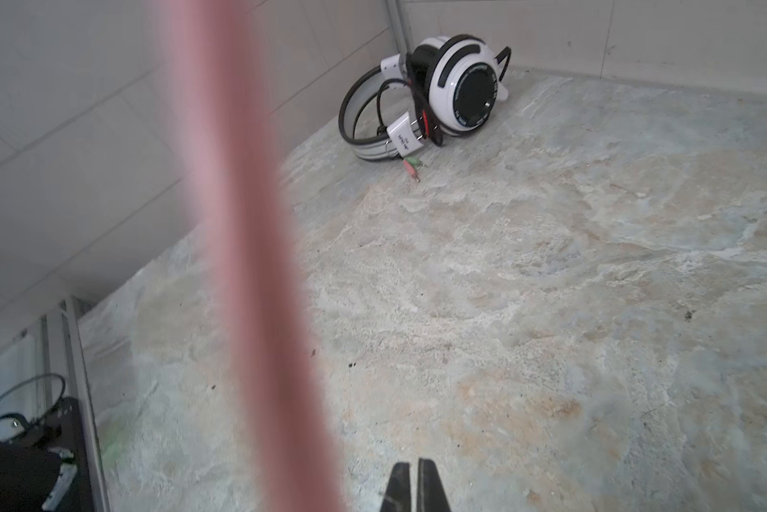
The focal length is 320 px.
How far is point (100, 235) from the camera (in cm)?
49.7
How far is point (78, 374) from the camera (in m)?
0.40
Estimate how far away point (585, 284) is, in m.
0.28
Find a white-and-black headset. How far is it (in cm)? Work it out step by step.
Location: (451, 73)
Edges: (411, 53), (442, 136)
Size in the image = √((442 − 411)² + (136 − 53)²) = 89 px
Real size ≈ 11.4 cm
Depth = focal length × real size ÷ size in the image = 320 × 11.4 ÷ 89 = 41.0 cm
